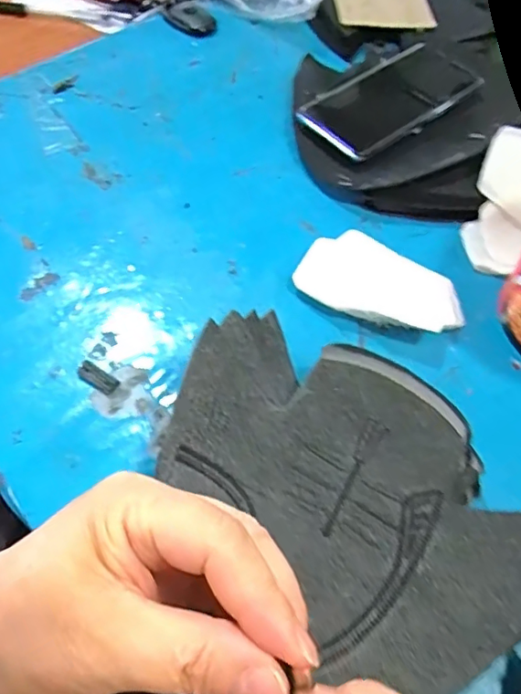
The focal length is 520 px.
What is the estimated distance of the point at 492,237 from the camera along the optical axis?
1.283ft

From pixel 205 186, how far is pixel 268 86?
13.2 cm

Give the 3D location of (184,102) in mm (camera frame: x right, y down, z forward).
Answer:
(-66, -212, 452)

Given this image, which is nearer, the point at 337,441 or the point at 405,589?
the point at 405,589

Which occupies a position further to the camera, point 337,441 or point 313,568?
point 337,441

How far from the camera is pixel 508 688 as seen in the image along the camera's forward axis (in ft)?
0.84

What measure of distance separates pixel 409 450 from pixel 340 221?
7.92 inches

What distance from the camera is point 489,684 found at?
0.849ft

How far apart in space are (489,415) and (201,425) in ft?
0.61

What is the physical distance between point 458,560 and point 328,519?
63mm

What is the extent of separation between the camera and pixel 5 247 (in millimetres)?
364

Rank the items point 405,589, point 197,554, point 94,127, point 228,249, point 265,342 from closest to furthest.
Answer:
point 197,554 < point 405,589 < point 265,342 < point 228,249 < point 94,127

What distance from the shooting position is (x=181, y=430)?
260 mm

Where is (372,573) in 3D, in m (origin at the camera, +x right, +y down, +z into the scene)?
(0.051, 0.104, 0.239)

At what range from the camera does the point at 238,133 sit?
436 millimetres

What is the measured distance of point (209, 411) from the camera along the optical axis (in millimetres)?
267

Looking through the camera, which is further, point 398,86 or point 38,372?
point 398,86

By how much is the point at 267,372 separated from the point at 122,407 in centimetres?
9.2

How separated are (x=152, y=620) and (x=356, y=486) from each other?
0.423 ft

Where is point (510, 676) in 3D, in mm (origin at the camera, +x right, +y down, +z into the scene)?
(123, 162, 257)

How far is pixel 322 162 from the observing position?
41.5 cm

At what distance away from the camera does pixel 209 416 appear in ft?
0.87

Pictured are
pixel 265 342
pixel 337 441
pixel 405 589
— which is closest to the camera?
pixel 405 589
